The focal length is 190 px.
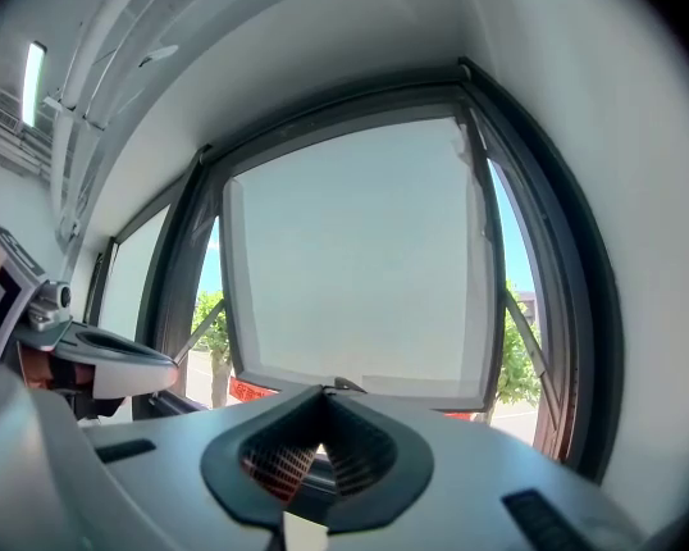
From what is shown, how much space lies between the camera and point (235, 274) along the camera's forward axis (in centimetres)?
61.0

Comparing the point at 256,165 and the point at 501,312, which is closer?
the point at 501,312

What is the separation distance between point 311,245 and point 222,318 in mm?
406

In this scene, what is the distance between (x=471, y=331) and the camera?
0.416m

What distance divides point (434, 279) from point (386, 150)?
35.8 centimetres

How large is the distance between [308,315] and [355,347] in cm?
16.1

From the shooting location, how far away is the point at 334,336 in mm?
518

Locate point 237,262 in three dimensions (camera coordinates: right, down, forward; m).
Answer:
(-0.369, -0.050, 0.608)

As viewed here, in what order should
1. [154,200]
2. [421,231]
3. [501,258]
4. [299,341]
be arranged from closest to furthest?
[501,258], [421,231], [299,341], [154,200]

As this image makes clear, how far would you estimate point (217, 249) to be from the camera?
1.910ft

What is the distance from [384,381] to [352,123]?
696 mm

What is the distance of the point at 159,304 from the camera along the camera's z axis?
15.21 inches

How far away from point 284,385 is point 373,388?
0.283 m

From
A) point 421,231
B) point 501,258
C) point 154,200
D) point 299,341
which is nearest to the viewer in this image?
point 501,258

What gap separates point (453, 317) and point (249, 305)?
607 mm

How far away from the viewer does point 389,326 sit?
1.565 feet

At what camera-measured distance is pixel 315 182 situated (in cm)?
52.9

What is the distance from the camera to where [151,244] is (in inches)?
31.18

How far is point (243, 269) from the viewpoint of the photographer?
0.601 meters

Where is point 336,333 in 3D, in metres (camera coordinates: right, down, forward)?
(-0.021, 0.160, 0.516)

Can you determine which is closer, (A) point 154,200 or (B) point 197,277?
(B) point 197,277

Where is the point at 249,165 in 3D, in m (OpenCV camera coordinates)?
(-0.316, -0.381, 0.567)
